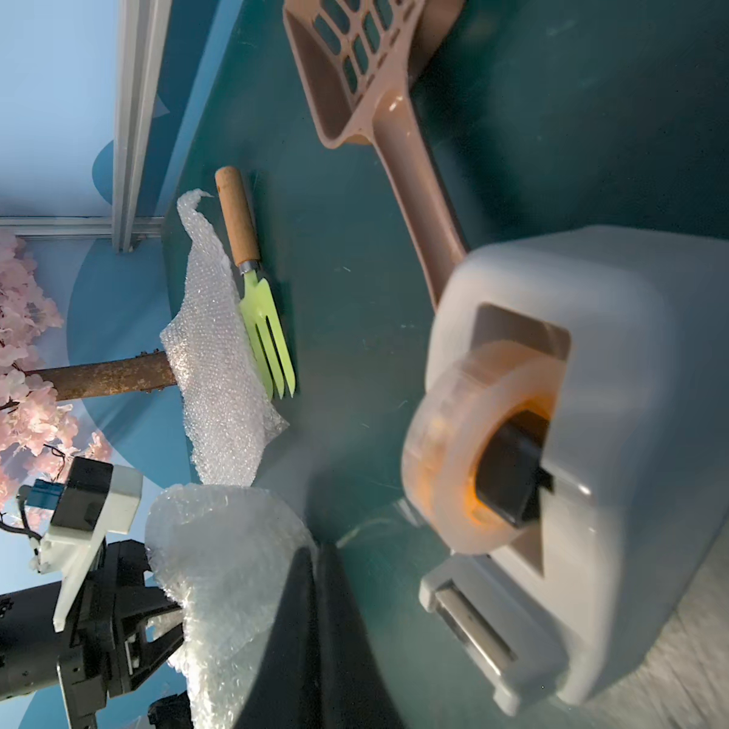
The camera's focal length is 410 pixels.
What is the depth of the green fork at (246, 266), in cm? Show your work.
Actual span ≈ 18.8 cm
Opposite edges: (220, 169), (282, 397)
Span in pixels = √((282 - 220)² + (397 - 169)²) = 236 px
Depth = focal length × actual span / span in pixels = 410 × 18.8 / 236 = 32.7 cm
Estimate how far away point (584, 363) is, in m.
0.079
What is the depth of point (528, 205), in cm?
13.2
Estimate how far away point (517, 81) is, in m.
0.131
